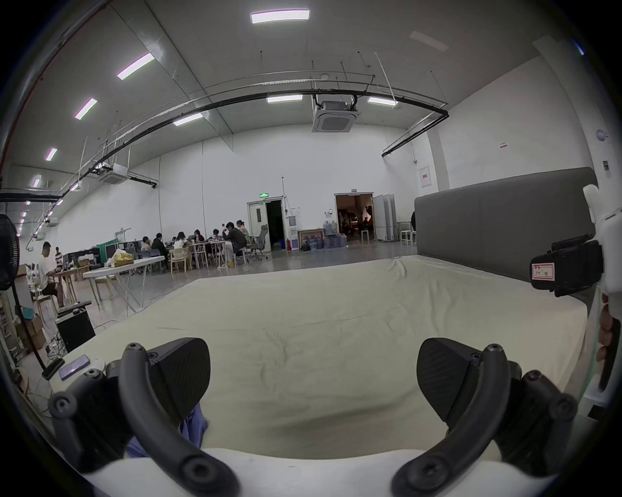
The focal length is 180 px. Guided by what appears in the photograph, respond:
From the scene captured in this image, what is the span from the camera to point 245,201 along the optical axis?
690.4 cm

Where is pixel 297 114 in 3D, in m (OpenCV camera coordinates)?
(-0.521, -5.221, 5.888)

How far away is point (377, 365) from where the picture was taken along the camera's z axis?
354 mm

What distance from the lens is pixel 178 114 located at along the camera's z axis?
3.868 meters

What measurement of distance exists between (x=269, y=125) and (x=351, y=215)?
17.289ft

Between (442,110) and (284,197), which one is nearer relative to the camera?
(442,110)

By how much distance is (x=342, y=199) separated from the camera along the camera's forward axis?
7.690m

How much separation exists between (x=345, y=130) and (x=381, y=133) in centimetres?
425.2

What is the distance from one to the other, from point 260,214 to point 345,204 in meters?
3.603

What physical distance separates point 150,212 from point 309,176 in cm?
759.9

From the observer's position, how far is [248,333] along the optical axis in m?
0.552

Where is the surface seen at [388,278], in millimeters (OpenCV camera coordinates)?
(440, 166, 986)

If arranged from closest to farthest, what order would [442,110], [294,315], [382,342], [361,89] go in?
[382,342], [294,315], [442,110], [361,89]

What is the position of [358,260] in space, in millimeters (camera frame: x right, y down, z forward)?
(1127, 269, 4289)

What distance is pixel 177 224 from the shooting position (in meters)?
6.671

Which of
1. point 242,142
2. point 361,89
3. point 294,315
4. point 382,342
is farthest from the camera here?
point 242,142

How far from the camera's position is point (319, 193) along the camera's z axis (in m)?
7.140

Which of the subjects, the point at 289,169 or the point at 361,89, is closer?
the point at 361,89

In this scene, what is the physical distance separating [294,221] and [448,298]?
6.653 metres

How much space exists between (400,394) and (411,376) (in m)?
0.059

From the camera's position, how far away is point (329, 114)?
11.049 feet

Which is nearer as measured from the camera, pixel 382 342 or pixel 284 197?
pixel 382 342

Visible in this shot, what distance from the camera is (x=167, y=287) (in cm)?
302.5
